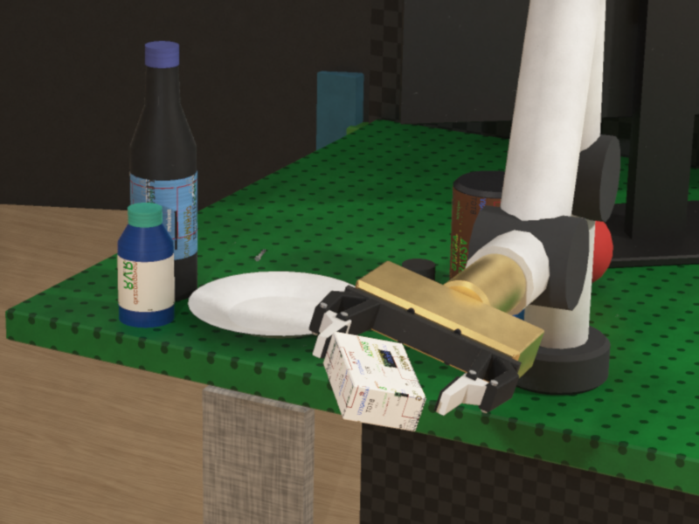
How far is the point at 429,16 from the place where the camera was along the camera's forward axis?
1.907 m

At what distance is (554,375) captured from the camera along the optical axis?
1.638 metres

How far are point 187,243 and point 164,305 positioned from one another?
0.077 metres

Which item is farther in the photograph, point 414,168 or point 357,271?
point 414,168

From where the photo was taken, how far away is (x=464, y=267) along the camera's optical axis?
1.829m

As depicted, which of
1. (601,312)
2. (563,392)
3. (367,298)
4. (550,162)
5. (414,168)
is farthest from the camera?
(414,168)

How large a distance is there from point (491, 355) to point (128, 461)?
243.3cm

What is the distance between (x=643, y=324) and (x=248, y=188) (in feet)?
1.750

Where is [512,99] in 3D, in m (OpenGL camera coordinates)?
(0.157, 0.157, -1.950)

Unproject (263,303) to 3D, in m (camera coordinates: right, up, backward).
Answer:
(-0.078, -0.037, -1.823)

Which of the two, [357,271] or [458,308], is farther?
[357,271]

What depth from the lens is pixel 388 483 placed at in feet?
8.468

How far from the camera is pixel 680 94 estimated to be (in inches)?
76.87

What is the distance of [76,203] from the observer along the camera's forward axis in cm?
503.9

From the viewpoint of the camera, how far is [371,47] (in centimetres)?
240.9

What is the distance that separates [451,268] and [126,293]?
0.986 feet

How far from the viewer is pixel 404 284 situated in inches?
52.95

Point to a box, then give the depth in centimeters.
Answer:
(374, 382), 120.0 centimeters
